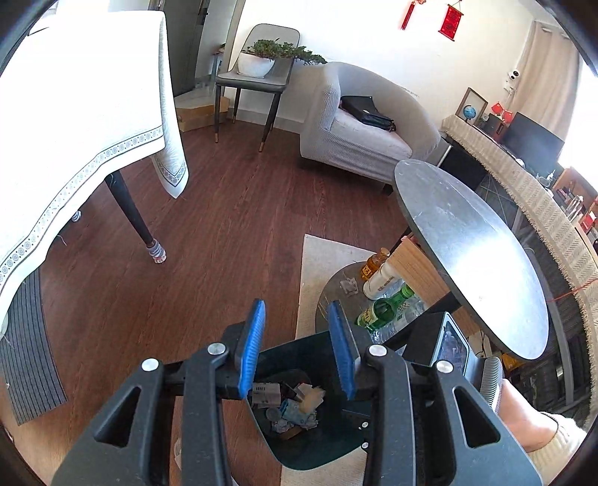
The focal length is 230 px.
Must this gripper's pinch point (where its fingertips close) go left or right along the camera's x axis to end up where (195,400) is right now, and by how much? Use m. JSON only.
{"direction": "left", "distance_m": 0.030}

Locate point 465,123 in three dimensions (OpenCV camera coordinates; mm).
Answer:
(1219, -896, 1136)

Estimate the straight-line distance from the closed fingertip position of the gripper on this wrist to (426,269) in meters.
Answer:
0.35

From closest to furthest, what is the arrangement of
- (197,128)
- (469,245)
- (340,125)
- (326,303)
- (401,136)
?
(469,245), (326,303), (340,125), (401,136), (197,128)

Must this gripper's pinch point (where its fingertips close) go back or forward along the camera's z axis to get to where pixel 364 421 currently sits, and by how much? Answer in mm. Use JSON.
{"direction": "forward", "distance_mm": 55}

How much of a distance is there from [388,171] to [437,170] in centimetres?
76.0

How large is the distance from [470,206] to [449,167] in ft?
4.45

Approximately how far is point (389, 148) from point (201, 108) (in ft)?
4.38

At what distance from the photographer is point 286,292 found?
74.4 cm

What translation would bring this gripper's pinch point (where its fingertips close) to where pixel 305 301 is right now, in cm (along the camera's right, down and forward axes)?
(2.8, 14.0, 61.1)

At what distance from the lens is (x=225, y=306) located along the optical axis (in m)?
0.66

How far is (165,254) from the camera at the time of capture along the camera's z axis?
2.280 feet

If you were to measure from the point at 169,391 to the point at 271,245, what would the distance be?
2.615 feet

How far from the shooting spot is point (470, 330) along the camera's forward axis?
33.4 centimetres

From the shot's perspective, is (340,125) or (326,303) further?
(340,125)

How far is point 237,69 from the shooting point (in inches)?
41.81

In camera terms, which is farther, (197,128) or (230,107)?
(230,107)

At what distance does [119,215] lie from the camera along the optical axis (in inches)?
29.01

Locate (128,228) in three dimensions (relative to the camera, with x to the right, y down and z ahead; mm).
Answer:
(-655, -74, 715)

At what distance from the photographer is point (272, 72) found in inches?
45.91

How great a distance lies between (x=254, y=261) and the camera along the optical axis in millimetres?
789

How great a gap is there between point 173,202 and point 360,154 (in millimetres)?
928

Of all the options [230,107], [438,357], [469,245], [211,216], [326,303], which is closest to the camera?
[438,357]

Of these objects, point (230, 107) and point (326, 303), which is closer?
point (326, 303)

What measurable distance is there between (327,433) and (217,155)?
1342 millimetres

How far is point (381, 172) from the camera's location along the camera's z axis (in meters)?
1.17

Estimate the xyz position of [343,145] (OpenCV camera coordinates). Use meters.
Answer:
(0.235, -0.519, 1.065)
